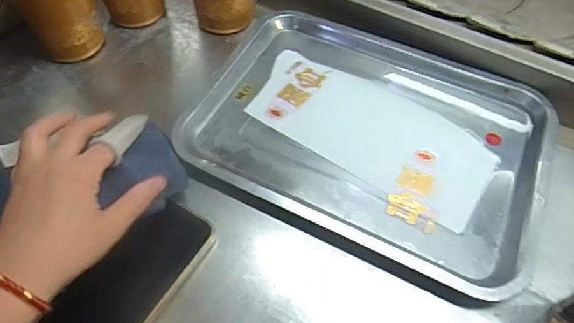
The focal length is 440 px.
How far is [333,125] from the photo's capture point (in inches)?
19.15

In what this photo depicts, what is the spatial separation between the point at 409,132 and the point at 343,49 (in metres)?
0.138

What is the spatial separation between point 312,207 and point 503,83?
267 mm

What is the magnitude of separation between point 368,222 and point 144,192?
0.672 ft

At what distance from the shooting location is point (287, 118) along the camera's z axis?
49.2 centimetres

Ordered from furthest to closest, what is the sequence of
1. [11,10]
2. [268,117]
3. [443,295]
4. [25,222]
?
[11,10] → [268,117] → [443,295] → [25,222]

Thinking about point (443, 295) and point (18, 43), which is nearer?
point (443, 295)

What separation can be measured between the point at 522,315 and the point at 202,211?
28.6cm

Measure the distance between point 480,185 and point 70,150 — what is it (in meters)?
0.380

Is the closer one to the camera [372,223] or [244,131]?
[372,223]

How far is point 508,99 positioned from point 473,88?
3.7cm

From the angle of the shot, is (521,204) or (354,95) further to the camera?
(354,95)

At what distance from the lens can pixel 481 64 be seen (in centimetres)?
53.4

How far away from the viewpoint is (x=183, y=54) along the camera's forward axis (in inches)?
21.56

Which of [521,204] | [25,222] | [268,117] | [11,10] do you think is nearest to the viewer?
[25,222]

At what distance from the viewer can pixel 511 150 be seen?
0.473 meters

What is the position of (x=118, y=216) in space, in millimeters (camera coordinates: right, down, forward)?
(-134, 43, 346)

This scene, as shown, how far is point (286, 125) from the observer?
486 mm

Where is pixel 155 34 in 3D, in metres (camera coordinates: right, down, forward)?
(-0.175, -0.168, 0.566)

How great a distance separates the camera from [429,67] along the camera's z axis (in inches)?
21.08

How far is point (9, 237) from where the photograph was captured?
306mm

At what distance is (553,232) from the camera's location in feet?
1.389

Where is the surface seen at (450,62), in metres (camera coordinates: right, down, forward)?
(0.192, -0.118, 0.537)
